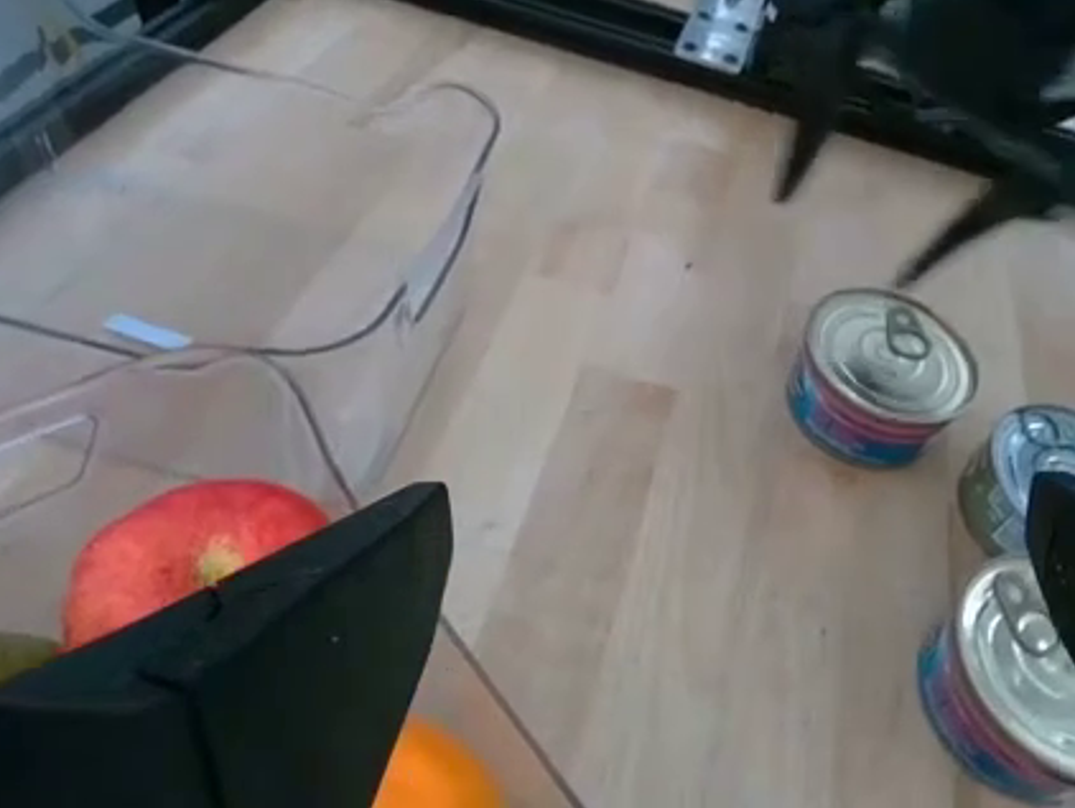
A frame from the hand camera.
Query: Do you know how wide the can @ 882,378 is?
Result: 7.9 cm
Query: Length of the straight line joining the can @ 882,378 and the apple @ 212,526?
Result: 27.5 cm
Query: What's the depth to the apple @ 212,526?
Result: 22.7 cm
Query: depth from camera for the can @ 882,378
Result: 37.9 cm
